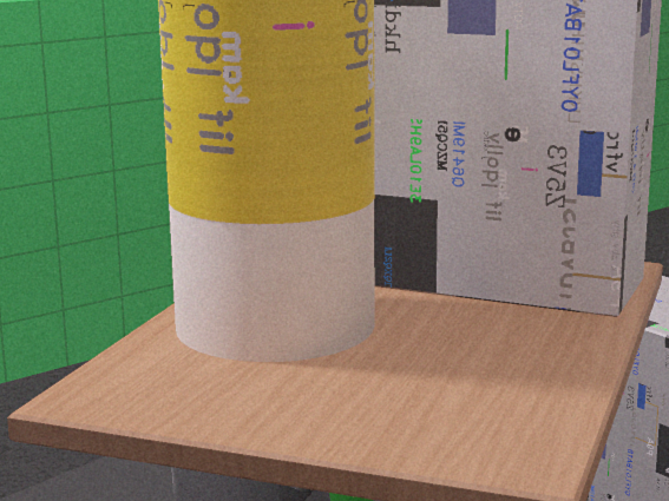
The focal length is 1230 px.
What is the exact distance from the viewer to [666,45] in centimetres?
135.1

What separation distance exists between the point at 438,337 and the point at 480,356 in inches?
0.74

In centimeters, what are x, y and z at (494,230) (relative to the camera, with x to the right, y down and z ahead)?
(5.0, -0.6, 38.4)

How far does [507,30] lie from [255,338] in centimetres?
11.9

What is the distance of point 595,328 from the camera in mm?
367

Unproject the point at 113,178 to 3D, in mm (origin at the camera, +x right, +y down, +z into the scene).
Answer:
(-172, -56, 955)

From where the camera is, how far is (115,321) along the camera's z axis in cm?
98.4

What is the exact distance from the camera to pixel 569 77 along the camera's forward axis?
1.186 feet

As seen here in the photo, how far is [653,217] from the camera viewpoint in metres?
1.238

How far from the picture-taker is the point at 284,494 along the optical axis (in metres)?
0.660

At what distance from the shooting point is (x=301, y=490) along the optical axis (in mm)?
670

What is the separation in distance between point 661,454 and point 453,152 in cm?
18.9

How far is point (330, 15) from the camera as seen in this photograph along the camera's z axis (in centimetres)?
32.2

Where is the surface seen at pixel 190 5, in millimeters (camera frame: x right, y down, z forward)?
(-38, -64, 322)

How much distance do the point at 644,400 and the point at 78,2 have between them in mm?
566

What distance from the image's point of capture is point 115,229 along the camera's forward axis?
965 mm

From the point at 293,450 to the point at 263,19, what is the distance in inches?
4.35
